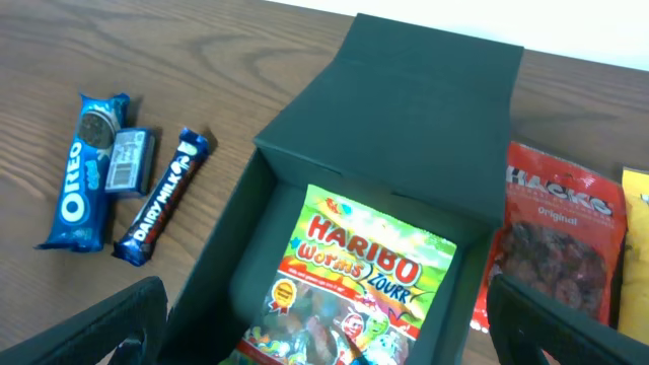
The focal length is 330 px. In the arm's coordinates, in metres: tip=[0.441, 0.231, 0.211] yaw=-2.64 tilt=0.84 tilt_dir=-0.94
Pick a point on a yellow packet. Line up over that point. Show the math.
Yellow packet: pixel (639, 192)
Spot straight below the gripper: (355, 315)
Gap right in the image ~ 0.245 m
Gap up in the image ~ 0.099 m
Image right, in the arm's axes = (cos(yaw), sin(yaw)) = (cos(-2.64), sin(-2.64)) = (-0.877, -0.481)
Image up, in the arm's axes = (-sin(yaw), cos(yaw)) = (0.481, -0.877)
Move = gap right * image right + gap up * image up = 0.245 * (-0.877, -0.481) + 0.099 * (0.481, -0.877) = (-0.167, -0.205) m
New position = tip + move = (0.441, 0.231) + (-0.167, -0.205) = (0.274, 0.026) m
Length of the move = sqrt((-0.167)**2 + (-0.205)**2) = 0.264 m
Lined up to begin with (within 0.02 m)? 0.264 >= 0.02, so no
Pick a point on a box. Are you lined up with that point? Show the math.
Box: pixel (388, 135)
Spot straight below the gripper: (355, 315)
Gap right in the image ~ 0.036 m
Gap up in the image ~ 0.149 m
Image right, in the arm's axes = (cos(yaw), sin(yaw)) = (cos(-2.64), sin(-2.64)) = (-0.877, -0.481)
Image up, in the arm's axes = (-sin(yaw), cos(yaw)) = (0.481, -0.877)
Move = gap right * image right + gap up * image up = 0.036 * (-0.877, -0.481) + 0.149 * (0.481, -0.877) = (0.040, -0.148) m
New position = tip + move = (0.441, 0.231) + (0.040, -0.148) = (0.481, 0.083) m
Length of the move = sqrt(0.040**2 + (-0.148)**2) = 0.153 m
Lined up (within 0.02 m)? 0.153 >= 0.02, so no
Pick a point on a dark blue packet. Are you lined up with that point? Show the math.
Dark blue packet: pixel (84, 201)
Spot straight below the gripper: (355, 315)
Gap right in the image ~ -0.272 m
Gap up in the image ~ 0.106 m
Image right, in the arm's axes = (cos(yaw), sin(yaw)) = (cos(-2.64), sin(-2.64)) = (-0.877, -0.481)
Image up, in the arm's axes = (-sin(yaw), cos(yaw)) = (0.481, -0.877)
Move = gap right * image right + gap up * image up = -0.272 * (-0.877, -0.481) + 0.106 * (0.481, -0.877) = (0.290, 0.038) m
New position = tip + move = (0.441, 0.231) + (0.290, 0.038) = (0.731, 0.269) m
Length of the move = sqrt(0.290**2 + 0.038**2) = 0.292 m
Lined up (within 0.02 m)? 0.292 >= 0.02, so no
